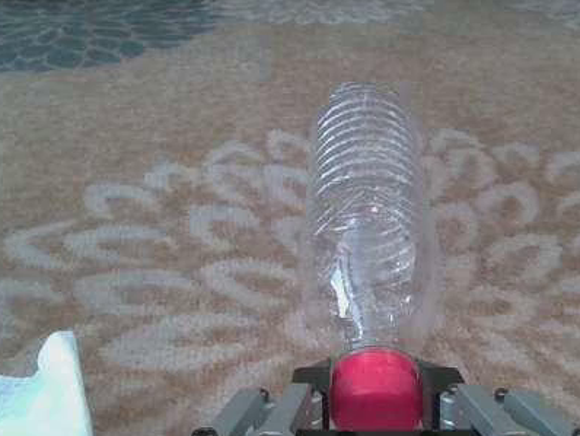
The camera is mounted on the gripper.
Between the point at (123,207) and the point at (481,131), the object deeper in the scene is the point at (481,131).
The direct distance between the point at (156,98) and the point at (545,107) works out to 33.0cm.
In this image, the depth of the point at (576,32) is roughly 64.8cm.
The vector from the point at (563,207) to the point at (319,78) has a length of 27.0cm.
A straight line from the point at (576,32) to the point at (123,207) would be 56.5cm long.
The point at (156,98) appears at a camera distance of 50.1cm.
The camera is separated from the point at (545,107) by 47.1cm.
